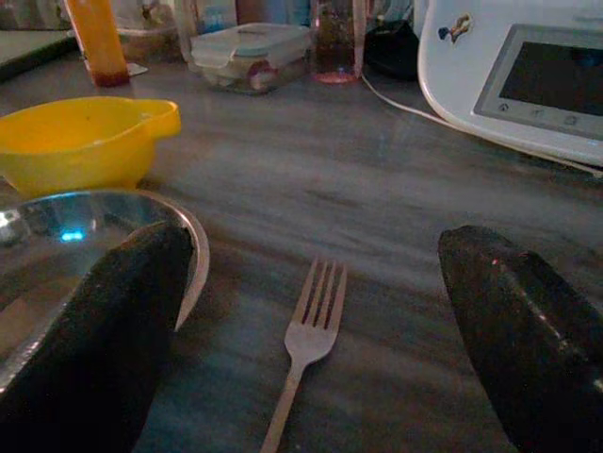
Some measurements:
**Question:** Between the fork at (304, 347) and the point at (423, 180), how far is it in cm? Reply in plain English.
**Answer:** As the crow flies, the point at (423, 180) to the fork at (304, 347) is 17.4 cm.

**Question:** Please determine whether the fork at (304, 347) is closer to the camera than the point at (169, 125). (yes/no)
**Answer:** Yes.

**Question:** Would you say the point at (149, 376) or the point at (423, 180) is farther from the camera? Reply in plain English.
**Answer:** Between the point at (149, 376) and the point at (423, 180), the object deeper in the scene is the point at (423, 180).

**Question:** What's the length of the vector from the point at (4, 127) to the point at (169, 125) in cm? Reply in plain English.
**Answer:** The distance of the point at (4, 127) from the point at (169, 125) is about 10.7 cm.

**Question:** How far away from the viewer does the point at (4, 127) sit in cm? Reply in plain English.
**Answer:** The point at (4, 127) is at a depth of 25.3 cm.

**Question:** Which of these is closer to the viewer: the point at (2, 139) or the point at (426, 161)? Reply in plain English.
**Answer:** The point at (2, 139) and the point at (426, 161) differ in depth, and the closer of them is the point at (2, 139).

